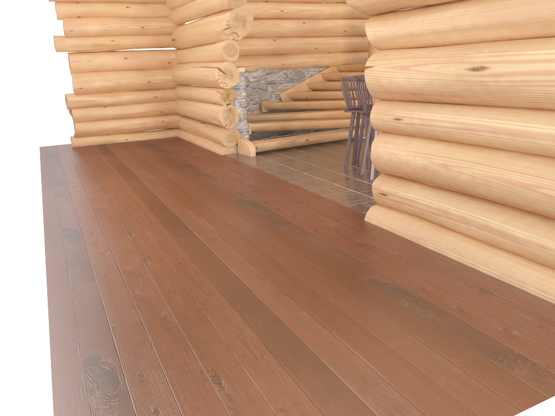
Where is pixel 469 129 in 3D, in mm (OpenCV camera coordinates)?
(1426, -585, 3566)

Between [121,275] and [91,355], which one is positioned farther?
[121,275]

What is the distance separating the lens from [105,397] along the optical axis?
2.40 m

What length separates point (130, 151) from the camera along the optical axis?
379 inches

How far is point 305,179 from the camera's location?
6.63m

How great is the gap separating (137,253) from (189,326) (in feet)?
4.80

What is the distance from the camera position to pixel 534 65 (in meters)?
2.99

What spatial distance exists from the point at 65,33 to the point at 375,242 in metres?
8.59

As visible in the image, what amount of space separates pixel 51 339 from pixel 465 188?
3077 millimetres

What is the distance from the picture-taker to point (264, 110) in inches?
400

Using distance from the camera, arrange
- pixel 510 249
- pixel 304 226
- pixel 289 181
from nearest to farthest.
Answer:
pixel 510 249 < pixel 304 226 < pixel 289 181

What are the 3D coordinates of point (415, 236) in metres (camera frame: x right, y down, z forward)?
(1.21, 0.25, 4.20)

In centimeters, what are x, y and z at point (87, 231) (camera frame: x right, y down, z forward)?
(-195, 24, 492)

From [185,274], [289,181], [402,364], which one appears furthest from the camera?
[289,181]

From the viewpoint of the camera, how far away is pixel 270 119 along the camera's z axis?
9688 millimetres

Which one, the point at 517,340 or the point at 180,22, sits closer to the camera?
the point at 517,340

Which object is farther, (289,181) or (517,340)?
(289,181)

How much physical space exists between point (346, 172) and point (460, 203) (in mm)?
3189

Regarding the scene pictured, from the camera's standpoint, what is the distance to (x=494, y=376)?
2412 mm

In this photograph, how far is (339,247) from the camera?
4.17m

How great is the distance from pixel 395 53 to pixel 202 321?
2.82 m

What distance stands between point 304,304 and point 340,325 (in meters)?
0.35

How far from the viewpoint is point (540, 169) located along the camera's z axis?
3.12 metres
